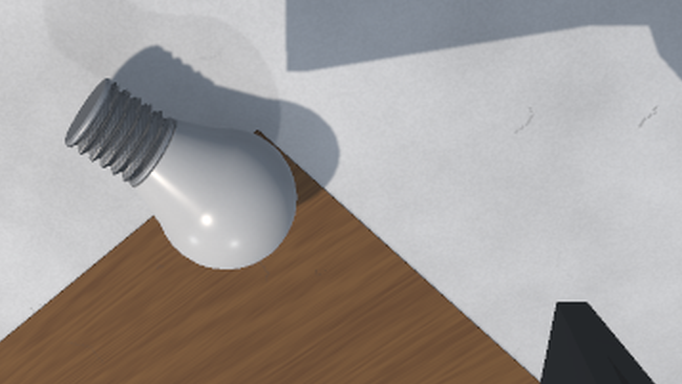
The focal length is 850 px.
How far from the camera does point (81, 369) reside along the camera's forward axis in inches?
9.19

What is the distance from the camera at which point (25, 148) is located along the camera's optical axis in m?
0.192

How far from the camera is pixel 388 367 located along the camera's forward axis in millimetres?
241

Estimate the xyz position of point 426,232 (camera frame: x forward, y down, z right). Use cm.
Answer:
(21.5, 1.0, 2.1)

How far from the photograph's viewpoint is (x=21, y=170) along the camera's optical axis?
19.6 centimetres

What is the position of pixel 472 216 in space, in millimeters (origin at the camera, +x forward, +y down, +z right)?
(213, 6, 32)

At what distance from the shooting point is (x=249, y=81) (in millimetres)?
187

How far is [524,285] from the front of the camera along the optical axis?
0.227 metres

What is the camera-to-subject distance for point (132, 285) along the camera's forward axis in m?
0.218

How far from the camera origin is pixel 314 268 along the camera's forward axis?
219 millimetres

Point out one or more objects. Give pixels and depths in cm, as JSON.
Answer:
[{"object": "bulb", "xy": [191, 176], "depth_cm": 17.0}]
